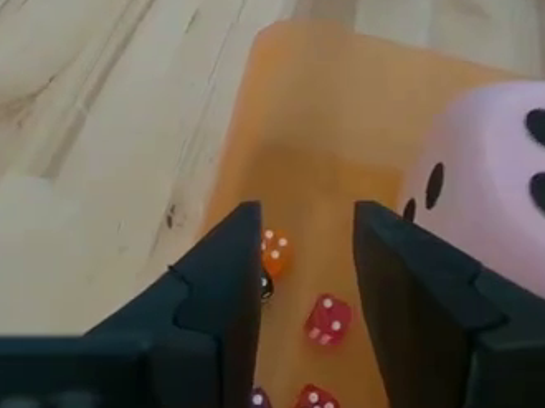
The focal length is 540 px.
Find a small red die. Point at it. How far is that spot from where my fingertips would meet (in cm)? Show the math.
Where the fingertips would meet: at (313, 219), depth: about 11.0 cm
Small red die: at (329, 319), depth: about 20.0 cm
Forward = object depth - fingertip depth = 20.0 - 11.0 = 9.0 cm
Right of the fingertips: about 1.4 cm
Down from the fingertips: about 5.3 cm
Straight-line distance = sqrt(forward^2 + right^2 + down^2) = sqrt(9.0^2 + 1.4^2 + 5.3^2) = 10.5 cm
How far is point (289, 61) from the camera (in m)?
0.217
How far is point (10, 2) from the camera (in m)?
0.286
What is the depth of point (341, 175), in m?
0.246
